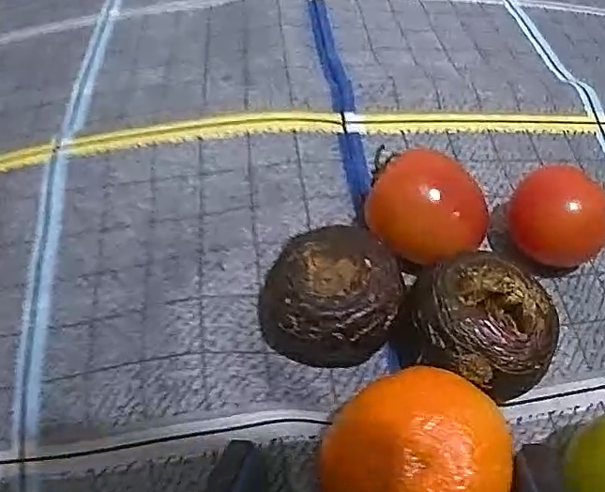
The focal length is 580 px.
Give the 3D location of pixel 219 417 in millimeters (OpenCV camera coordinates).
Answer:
(-21, 41, 134)

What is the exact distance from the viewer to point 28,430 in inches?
5.21

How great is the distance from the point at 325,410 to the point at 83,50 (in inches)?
7.88

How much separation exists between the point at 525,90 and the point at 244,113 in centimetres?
11.5

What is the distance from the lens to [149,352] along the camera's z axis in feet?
0.48

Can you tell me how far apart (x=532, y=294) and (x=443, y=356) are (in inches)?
1.06

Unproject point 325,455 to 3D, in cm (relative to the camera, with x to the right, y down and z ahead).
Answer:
(0.4, 4.2, 10.9)

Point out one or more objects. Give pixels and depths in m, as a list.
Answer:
- round orange mandarin (416,465): 0.096 m

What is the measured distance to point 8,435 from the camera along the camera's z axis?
0.432ft

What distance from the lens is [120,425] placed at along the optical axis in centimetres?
13.3

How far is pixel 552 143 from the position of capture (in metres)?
0.20

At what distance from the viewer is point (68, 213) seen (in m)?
0.18

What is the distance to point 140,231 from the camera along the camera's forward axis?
6.78 inches

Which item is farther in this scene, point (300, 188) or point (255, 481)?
point (300, 188)

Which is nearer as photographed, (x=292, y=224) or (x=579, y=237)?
(x=579, y=237)

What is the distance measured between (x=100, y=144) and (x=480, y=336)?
0.15 meters

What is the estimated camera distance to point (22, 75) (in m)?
0.23

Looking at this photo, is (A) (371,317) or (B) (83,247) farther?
(B) (83,247)
